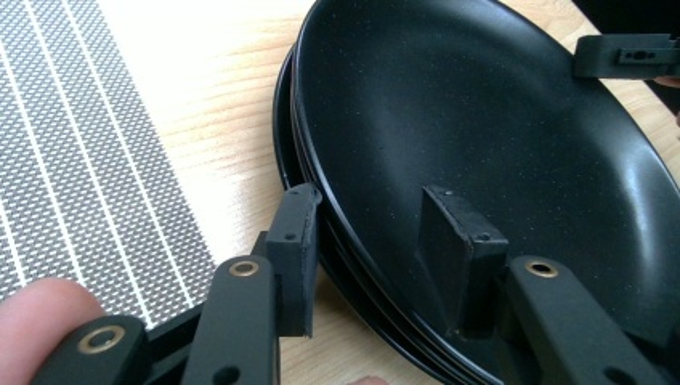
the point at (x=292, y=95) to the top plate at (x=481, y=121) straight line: 5in
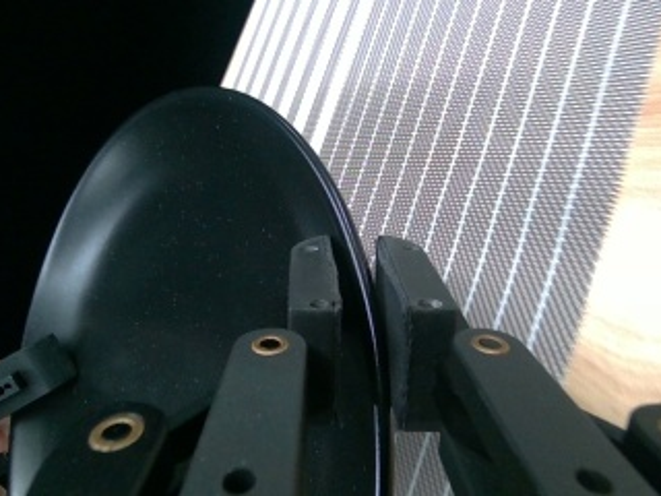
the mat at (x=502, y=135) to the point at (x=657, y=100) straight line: 2in
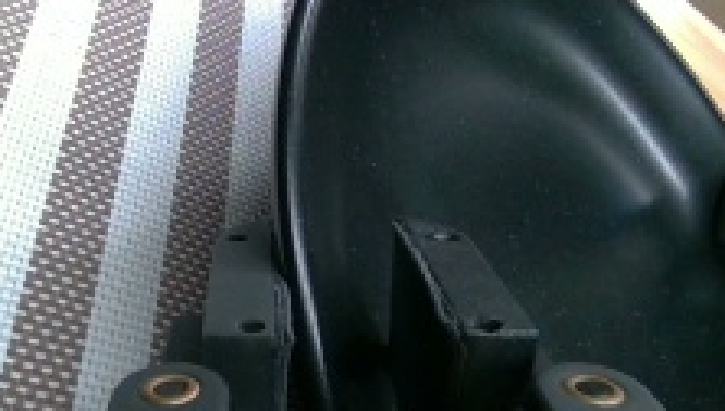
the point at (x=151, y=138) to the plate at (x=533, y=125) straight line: 5in
